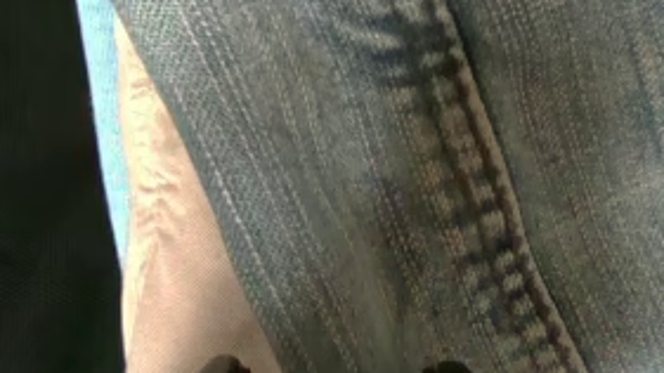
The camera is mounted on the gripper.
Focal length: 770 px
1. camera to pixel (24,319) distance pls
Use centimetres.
approx. 14.5 cm
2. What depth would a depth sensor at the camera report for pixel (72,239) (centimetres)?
approx. 14.4 cm
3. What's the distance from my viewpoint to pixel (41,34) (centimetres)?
approx. 13.9 cm
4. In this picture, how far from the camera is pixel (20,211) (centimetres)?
approx. 14.3 cm
